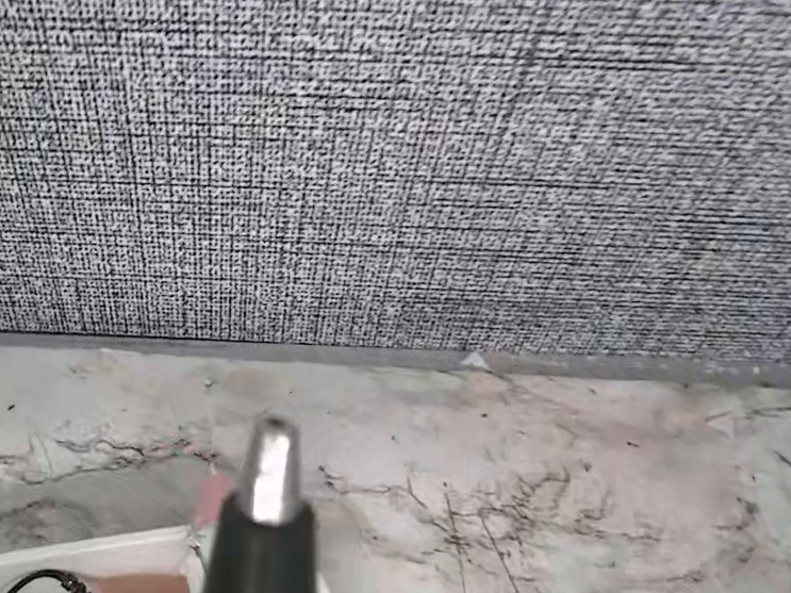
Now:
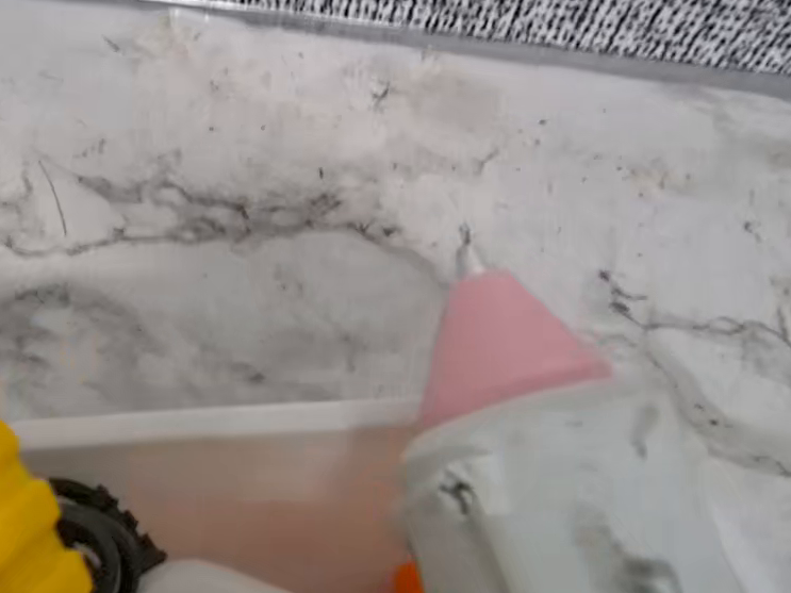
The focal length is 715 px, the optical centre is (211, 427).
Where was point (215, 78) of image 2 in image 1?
[125, 382]
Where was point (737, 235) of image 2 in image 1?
[390, 442]
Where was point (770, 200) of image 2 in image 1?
[407, 422]
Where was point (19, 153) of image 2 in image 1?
[26, 431]
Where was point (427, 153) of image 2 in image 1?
[233, 413]
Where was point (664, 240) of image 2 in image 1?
[353, 447]
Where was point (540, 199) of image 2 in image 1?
hidden
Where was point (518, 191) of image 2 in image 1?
hidden
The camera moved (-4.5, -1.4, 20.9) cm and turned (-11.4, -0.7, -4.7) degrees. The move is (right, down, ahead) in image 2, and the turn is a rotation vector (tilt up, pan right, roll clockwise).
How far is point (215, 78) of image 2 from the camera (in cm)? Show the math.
Same point in image 1: (125, 382)
Lens distortion: small, but non-square pixels can throw off triangulation
Depth ≈ 23.5 cm
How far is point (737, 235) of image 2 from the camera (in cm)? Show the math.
Same point in image 1: (390, 442)
Lens distortion: small, but non-square pixels can throw off triangulation
Depth ≈ 22.0 cm
